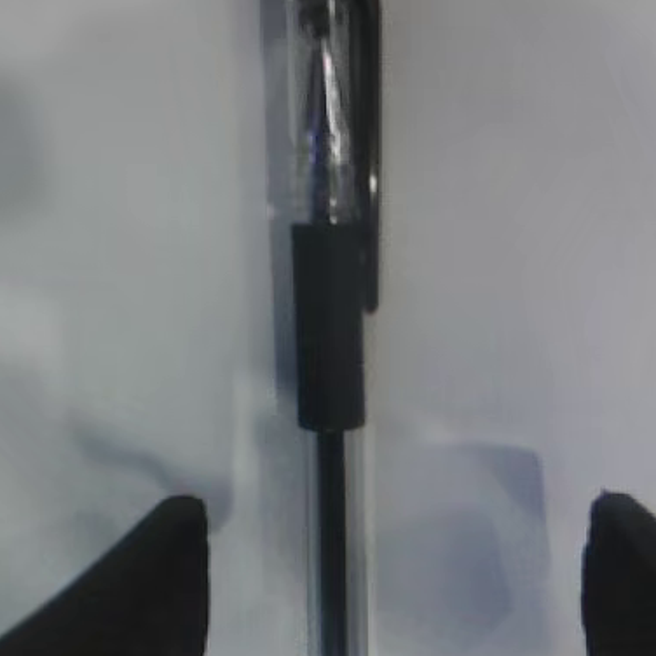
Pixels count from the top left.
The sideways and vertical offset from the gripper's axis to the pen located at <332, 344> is 9 millimeters left and 27 millimeters up.
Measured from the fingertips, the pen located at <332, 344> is 31 millimeters away.
